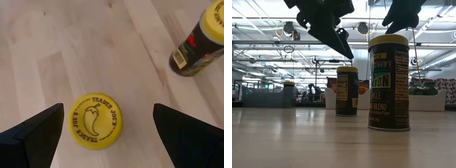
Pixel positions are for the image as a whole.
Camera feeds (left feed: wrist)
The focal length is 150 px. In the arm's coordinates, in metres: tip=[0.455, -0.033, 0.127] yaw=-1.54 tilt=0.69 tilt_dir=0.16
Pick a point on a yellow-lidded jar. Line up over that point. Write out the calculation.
Yellow-lidded jar: at (95, 120)
Spot straight below the gripper: (110, 115)
Gap right in the image: about -0.013 m
Gap up in the image: about -0.004 m
Image right, in the arm's axes = (cos(yaw), sin(yaw)) = (cos(-1.54), sin(-1.54)) = (0.031, -1.000)
Image up, in the arm's axes = (-sin(yaw), cos(yaw)) = (1.000, 0.031)
Move = gap right * image right + gap up * image up = -0.013 * (0.031, -1.000) + (-0.004) * (1.000, 0.031) = (-0.004, 0.013) m
Goal = tip + move = (0.455, -0.033) + (-0.004, 0.013) = (0.451, -0.020) m
Length of the move = sqrt((-0.004)^2 + 0.013^2) = 0.014 m
Lined up before the move (within 0.02 m)? 0.014 < 0.02, so yes
